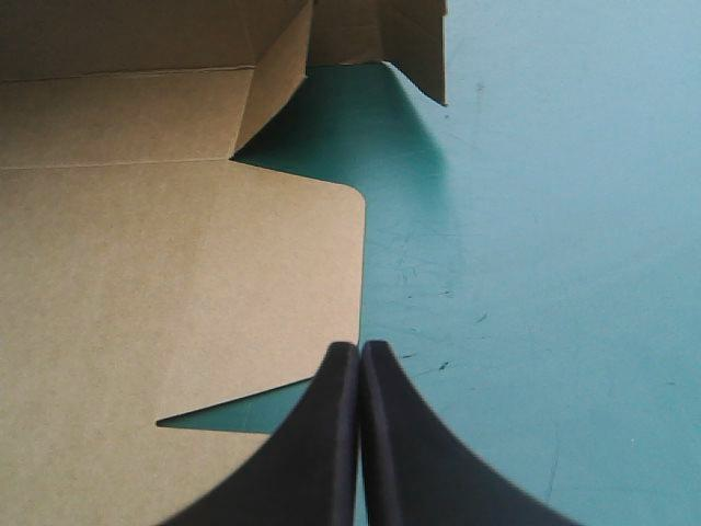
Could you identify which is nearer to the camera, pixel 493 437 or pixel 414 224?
pixel 493 437

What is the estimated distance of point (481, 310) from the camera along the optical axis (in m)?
0.288

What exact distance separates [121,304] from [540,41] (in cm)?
34.8

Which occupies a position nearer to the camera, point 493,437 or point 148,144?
point 493,437

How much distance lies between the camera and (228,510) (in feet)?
0.202

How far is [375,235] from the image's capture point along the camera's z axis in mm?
322

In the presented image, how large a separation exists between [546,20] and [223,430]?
0.377m

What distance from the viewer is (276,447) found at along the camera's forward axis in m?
0.078

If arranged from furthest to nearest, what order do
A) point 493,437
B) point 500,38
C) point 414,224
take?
point 500,38
point 414,224
point 493,437

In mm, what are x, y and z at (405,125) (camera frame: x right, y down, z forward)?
(39, -77, 374)

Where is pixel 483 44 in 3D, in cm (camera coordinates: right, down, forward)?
(10.3, -14.8, 41.7)

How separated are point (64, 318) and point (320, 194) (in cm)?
16.4

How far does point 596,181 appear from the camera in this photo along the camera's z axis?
1.084 ft

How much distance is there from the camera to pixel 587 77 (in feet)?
1.265

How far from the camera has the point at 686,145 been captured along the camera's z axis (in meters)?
0.341

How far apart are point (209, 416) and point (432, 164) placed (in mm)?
200

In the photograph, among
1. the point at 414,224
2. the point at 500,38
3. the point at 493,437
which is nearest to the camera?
the point at 493,437

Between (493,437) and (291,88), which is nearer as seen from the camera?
(493,437)

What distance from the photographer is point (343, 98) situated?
39.6cm

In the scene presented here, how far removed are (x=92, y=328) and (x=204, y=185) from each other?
0.111m

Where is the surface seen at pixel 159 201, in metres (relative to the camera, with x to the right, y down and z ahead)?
(-0.124, -0.024, 0.353)

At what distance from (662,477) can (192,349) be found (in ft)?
0.752

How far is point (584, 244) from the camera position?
0.306 m
